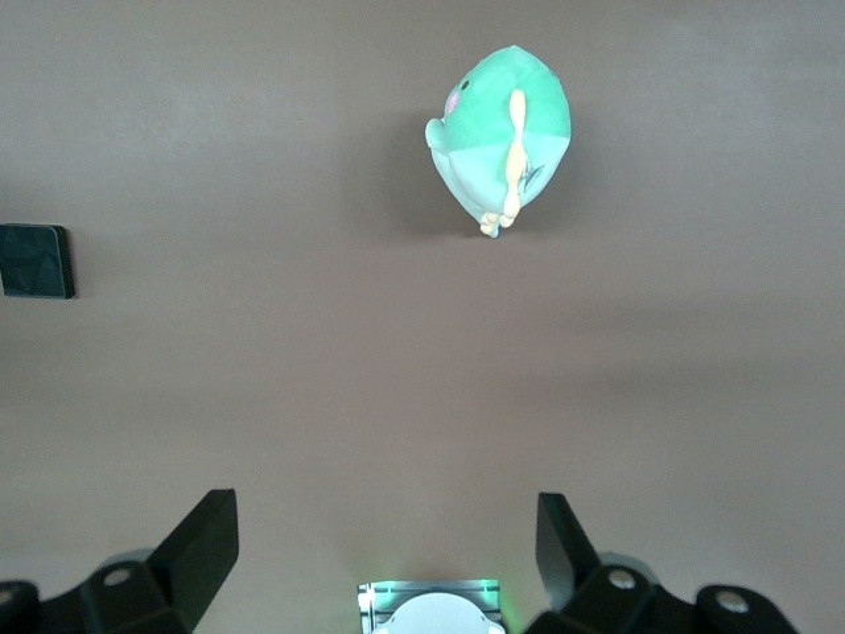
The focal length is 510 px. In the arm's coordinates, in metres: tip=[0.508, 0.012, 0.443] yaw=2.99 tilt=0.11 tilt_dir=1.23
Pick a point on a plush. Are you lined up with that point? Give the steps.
Plush: pixel (503, 132)
Going straight down, the gripper lands at: (420, 285)
Error right in the picture ≈ 0.069 m
Error up in the picture ≈ 0.146 m
Picture right, in the arm's axes = (cos(yaw), sin(yaw)) = (cos(2.99), sin(2.99)) = (-0.989, 0.151)
Picture up, in the arm's axes = (-sin(yaw), cos(yaw)) = (-0.151, -0.989)
Move = error right × picture right + error up × picture up = 0.069 × (-0.989, 0.151) + 0.146 × (-0.151, -0.989) = (-0.090, -0.134) m
New position = tip + move = (0.508, 0.012) + (-0.090, -0.134) = (0.418, -0.122) m
Length of the move = √((-0.090)² + (-0.134)²) = 0.161 m
Lined up (within 0.02 m)? 0.161 ≥ 0.02, so no
